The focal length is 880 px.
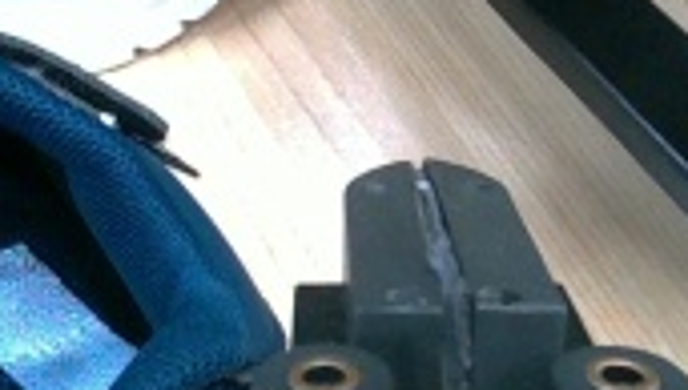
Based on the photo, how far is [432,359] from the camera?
0.078m

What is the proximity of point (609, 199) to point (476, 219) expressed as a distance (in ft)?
0.416

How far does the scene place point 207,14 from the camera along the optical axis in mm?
263

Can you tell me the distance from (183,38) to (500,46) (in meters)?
0.093

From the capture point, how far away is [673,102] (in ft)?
0.681

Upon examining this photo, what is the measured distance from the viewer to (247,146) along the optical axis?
0.762ft

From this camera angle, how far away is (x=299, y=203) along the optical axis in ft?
0.723

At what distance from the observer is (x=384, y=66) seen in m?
0.242

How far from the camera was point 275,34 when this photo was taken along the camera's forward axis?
0.254m

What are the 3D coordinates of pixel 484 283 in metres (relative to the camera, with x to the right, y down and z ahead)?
(0.013, 0.008, 0.079)

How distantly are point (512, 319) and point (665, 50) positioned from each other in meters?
0.161

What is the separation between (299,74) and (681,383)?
18.6cm

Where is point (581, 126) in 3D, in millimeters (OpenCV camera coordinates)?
(60, -17, 221)

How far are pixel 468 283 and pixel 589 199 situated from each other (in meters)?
0.138

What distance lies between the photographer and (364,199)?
9.7 centimetres

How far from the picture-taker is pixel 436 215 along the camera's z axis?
0.310 feet

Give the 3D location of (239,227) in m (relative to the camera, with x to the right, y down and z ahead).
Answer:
(-0.026, 0.008, 0.218)
